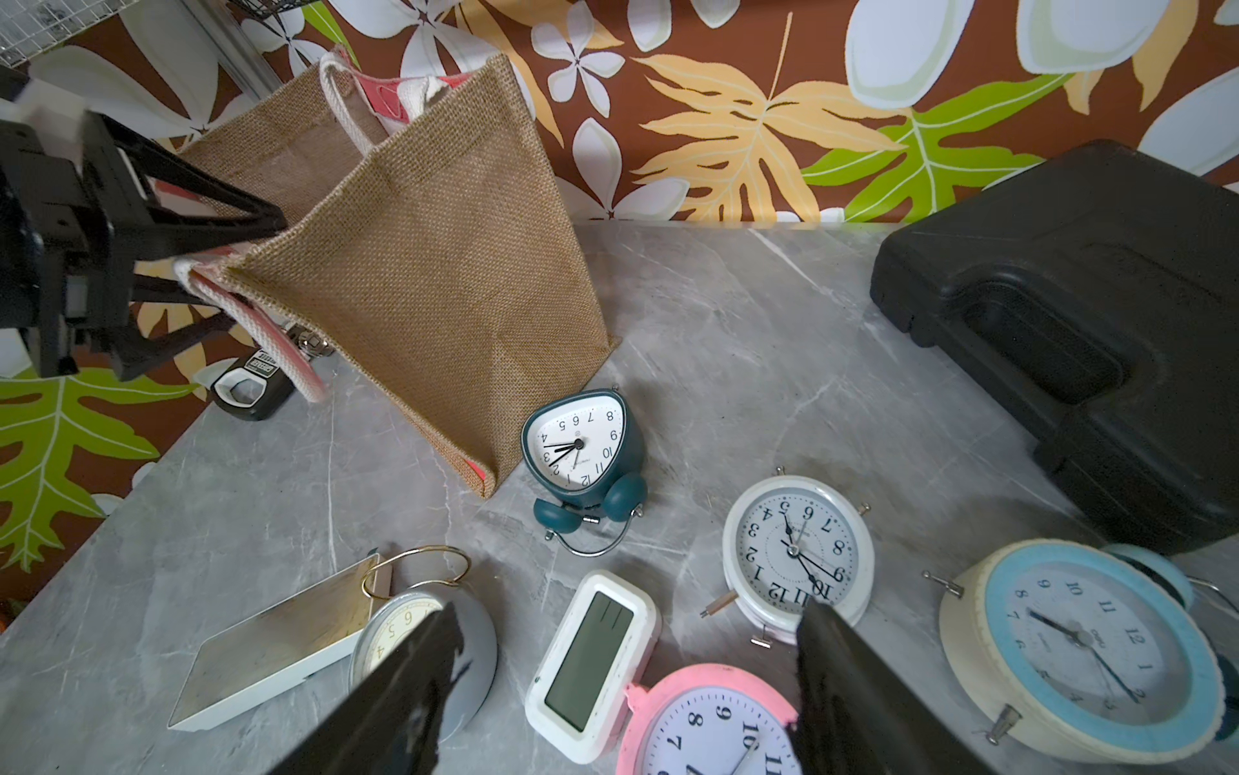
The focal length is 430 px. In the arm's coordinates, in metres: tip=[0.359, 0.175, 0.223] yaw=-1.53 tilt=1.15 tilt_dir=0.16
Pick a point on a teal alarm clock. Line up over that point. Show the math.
Teal alarm clock: at (583, 447)
Where the gripper would land: (707, 708)
Offset right in the image: about -0.072 m
Offset up in the image: about 0.149 m
Image right, in the arm's axes = (cos(yaw), sin(yaw)) = (cos(-1.53), sin(-1.53)) = (0.041, -0.999)
Image up, in the arm's axes = (-sin(yaw), cos(yaw)) = (0.999, 0.041)
Move = offset right * image right + offset up * image up = -0.072 * (0.041, -0.999) + 0.149 * (0.999, 0.041) = (0.146, 0.078) m
New position = tip + move = (0.359, 0.175) + (0.146, 0.078) = (0.505, 0.253) m
Length of the move = sqrt(0.146^2 + 0.078^2) = 0.166 m
Lined up already (within 0.02 m)? 0.166 >= 0.02, so no
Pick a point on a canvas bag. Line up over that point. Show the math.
Canvas bag: at (432, 265)
Where the gripper would land: (707, 708)
Offset right in the image: about -0.131 m
Offset up in the image: about 0.206 m
Image right, in the arm's axes = (cos(yaw), sin(yaw)) = (cos(-1.53), sin(-1.53)) = (0.041, -0.999)
Image up, in the arm's axes = (-sin(yaw), cos(yaw)) = (0.999, 0.041)
Move = offset right * image right + offset up * image up = -0.131 * (0.041, -0.999) + 0.206 * (0.999, 0.041) = (0.200, 0.139) m
New position = tip + move = (0.359, 0.175) + (0.200, 0.139) = (0.559, 0.314) m
Length of the move = sqrt(0.200^2 + 0.139^2) = 0.244 m
Lined up already (within 0.02 m)? 0.244 >= 0.02, so no
